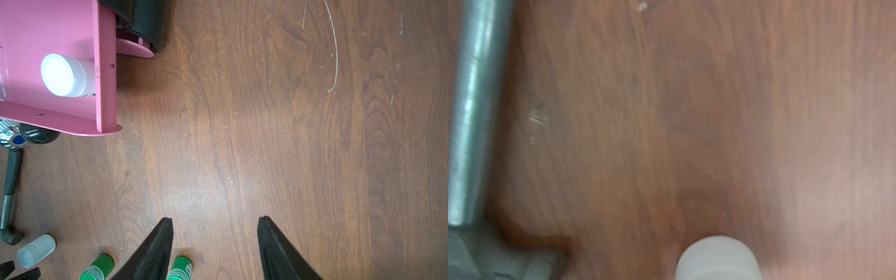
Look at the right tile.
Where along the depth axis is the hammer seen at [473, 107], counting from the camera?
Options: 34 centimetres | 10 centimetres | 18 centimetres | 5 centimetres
10 centimetres
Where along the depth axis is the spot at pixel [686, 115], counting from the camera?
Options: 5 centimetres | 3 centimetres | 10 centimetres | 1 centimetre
10 centimetres
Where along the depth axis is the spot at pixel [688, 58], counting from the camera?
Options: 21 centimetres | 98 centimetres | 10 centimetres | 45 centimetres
10 centimetres
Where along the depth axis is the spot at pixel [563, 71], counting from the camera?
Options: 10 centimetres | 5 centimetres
10 centimetres
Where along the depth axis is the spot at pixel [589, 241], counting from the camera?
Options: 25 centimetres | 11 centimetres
11 centimetres
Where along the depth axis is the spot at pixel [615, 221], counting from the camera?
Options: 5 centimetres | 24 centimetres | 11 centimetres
11 centimetres
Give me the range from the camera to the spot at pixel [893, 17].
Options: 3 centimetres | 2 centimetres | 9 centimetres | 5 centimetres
9 centimetres
